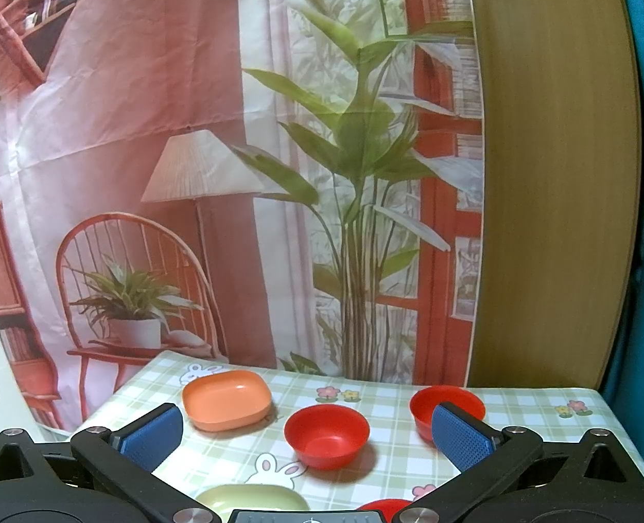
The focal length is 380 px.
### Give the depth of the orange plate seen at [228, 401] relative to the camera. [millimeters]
621

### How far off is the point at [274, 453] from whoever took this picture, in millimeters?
501

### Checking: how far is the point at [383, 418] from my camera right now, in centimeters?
57.9

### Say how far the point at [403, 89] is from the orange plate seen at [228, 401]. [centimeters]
59.8

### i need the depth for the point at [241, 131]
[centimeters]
61.9

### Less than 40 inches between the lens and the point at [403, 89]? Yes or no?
Yes.

